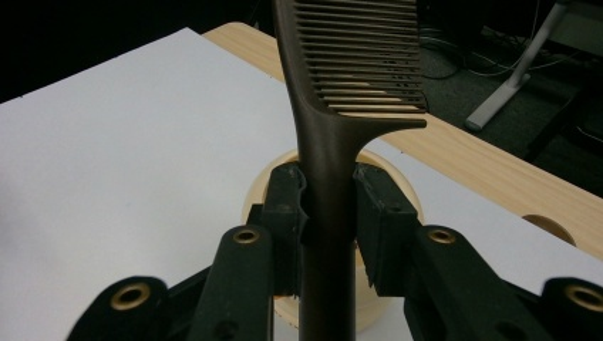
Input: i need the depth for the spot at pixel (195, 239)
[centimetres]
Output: 26.3 centimetres
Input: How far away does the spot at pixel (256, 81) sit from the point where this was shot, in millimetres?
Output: 405 millimetres
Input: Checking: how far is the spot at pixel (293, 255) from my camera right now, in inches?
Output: 2.9 inches
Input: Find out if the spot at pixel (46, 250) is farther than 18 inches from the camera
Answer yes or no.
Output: no
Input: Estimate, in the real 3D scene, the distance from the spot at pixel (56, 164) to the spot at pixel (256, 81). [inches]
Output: 9.5 inches
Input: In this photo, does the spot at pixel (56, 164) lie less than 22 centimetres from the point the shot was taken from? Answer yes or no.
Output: no
